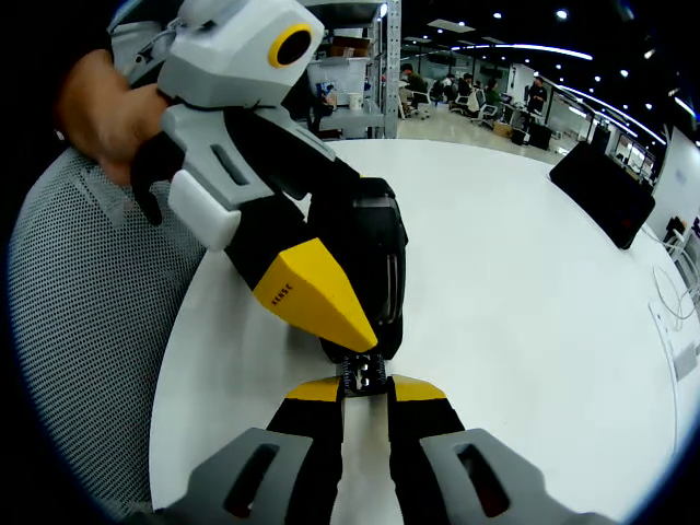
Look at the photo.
camera distance: the case @ x=372, y=252 less than pixel x=328, y=102? True or false?
=> true
Between pixel x=393, y=200 and pixel x=269, y=330, which is at greater depth?
=> pixel x=269, y=330
I'd like the distance from the camera to the small black end hook @ x=363, y=375.
=> 11.4 cm
How far does the camera sit from pixel x=361, y=329?
=> 8.7 cm
Now determine: pixel x=346, y=115 or pixel x=515, y=117, which is farther from the camera?
=> pixel x=515, y=117
I'd like to know the distance between pixel x=393, y=200 and the case @ x=372, y=252.
=> 2.9 cm
Give me the depth of pixel x=476, y=346.
=> 13.4 cm
Kindly provide the distance between pixel x=361, y=329 and the small black end hook @ x=363, y=375.
=> 4.4 cm
